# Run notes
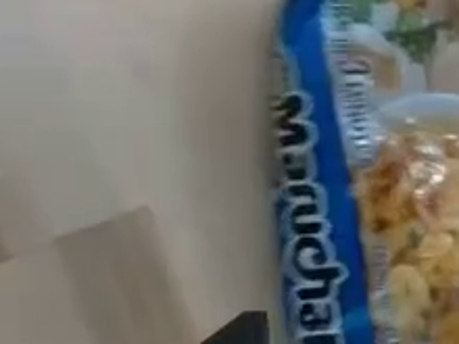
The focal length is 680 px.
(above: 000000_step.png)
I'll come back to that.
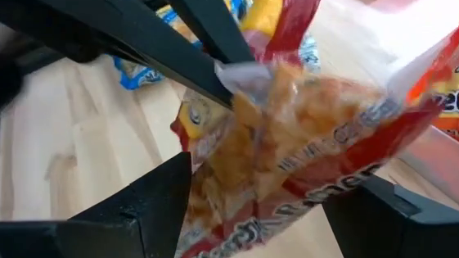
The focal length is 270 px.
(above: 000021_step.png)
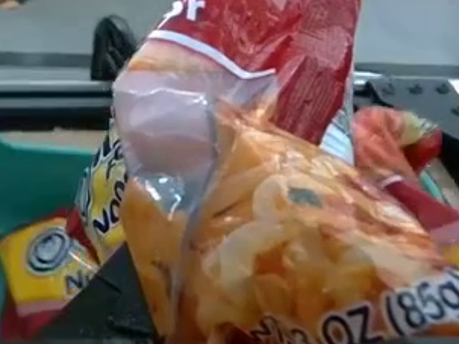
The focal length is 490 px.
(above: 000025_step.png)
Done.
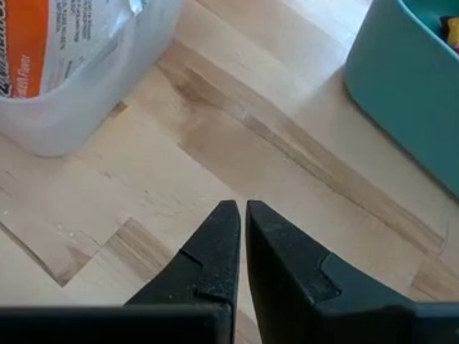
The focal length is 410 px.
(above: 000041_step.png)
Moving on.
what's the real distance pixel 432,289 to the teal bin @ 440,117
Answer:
That's roughly 87 mm.
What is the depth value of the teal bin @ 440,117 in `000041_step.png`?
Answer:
About 202 mm from the camera.
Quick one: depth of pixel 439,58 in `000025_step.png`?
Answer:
Close to 2102 mm.
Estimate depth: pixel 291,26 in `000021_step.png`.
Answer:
Approximately 94 mm.
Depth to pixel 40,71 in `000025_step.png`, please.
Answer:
Roughly 1495 mm.
